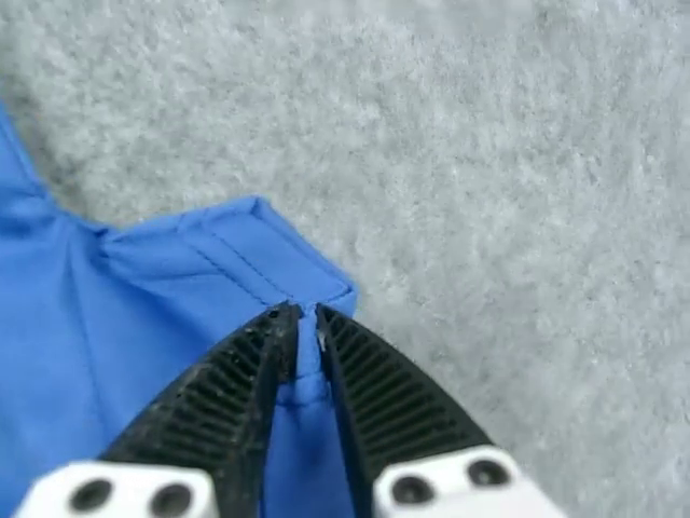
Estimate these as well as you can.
Would you say point (198, 405) is behind point (567, 468), depth-wise, from the camera's view?
No.

Find the depth of point (86, 82). [millimeters]
130

What's the camera-distance offset of point (576, 51) beyond point (61, 496) (millimeters)?
111

What's the distance to point (518, 424) from the camera position (millimeters)?
177

So how far away from us is point (624, 381) in this picture (millimeters)?
194

